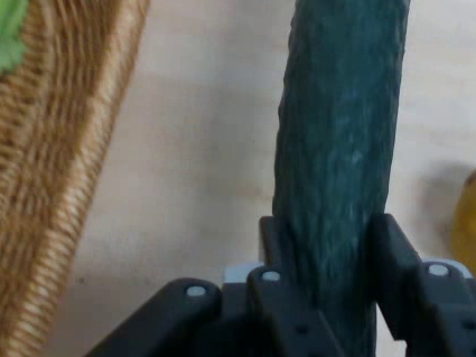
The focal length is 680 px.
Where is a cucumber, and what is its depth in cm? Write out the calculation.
Location: (348, 26)
Edges: (280, 121), (394, 134)
Size in the image = sqrt((394 - 280)^2 + (134 - 121)^2) = 115 px
Physical size: about 3.2 cm
Distance = focal length * physical size / size in the image = 680 * 3.2 / 115 = 18.9 cm
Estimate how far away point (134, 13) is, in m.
0.233
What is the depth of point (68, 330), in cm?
27.0
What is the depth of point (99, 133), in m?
0.215
